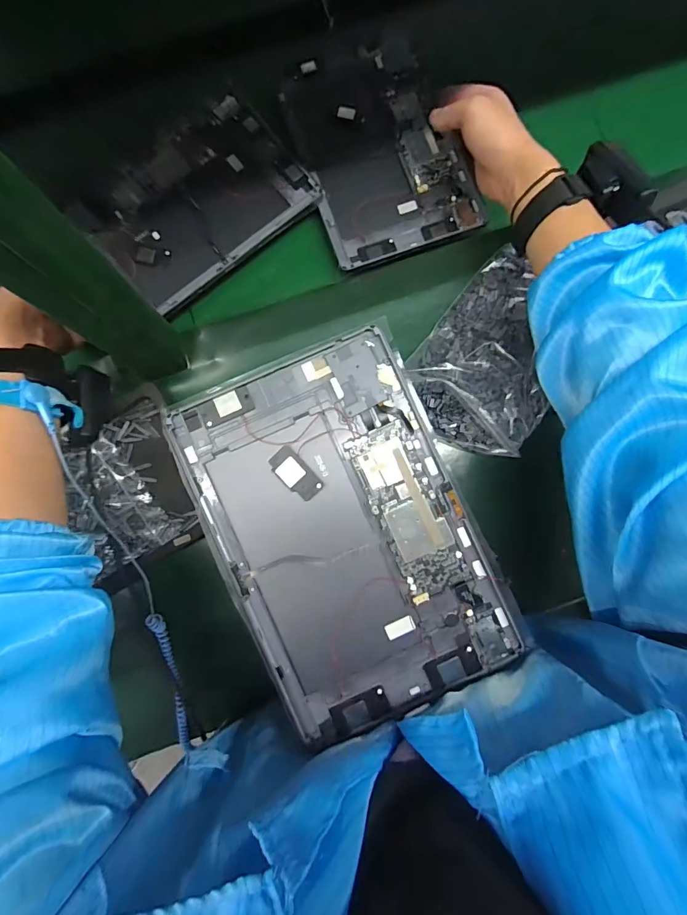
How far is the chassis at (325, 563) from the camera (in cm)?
28.7
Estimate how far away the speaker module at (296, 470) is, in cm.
28.8
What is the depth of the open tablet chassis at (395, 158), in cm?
44.6
